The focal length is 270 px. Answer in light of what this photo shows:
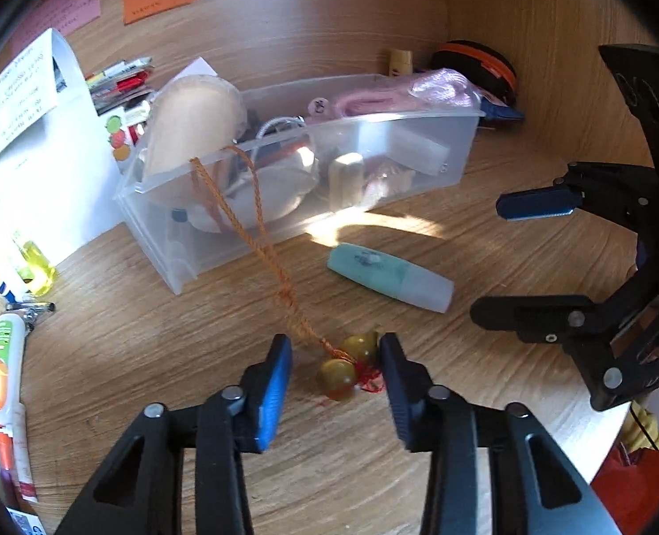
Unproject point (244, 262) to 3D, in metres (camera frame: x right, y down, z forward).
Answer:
(-0.055, -0.003, 0.170)

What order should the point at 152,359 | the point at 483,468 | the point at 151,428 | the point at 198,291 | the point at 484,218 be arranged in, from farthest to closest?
1. the point at 484,218
2. the point at 198,291
3. the point at 152,359
4. the point at 483,468
5. the point at 151,428

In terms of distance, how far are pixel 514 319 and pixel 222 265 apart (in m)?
0.166

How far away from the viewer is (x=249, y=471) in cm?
8.9

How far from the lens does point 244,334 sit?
136mm

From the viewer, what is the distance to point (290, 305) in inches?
5.63

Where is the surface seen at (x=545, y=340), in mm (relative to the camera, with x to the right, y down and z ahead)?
(82, 27, 76)

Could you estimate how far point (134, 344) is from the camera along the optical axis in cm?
13.1

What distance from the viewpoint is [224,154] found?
0.373ft

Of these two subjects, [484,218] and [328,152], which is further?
[484,218]

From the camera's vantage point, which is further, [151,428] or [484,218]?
[484,218]

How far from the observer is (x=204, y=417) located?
2.49 inches

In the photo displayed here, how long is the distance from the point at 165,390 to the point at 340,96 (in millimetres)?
238

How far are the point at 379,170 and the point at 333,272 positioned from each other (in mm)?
76

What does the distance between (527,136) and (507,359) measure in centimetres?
41.4

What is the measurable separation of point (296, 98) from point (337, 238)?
178 millimetres

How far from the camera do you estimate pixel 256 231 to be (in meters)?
0.162

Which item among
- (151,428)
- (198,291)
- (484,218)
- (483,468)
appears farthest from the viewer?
(484,218)

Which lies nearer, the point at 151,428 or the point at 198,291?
the point at 151,428

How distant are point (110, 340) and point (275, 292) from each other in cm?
12.1

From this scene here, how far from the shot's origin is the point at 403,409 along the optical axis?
74 millimetres

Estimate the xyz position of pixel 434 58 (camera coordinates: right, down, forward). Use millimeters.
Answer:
(180, -369, 346)

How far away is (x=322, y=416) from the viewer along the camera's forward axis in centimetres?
10.7
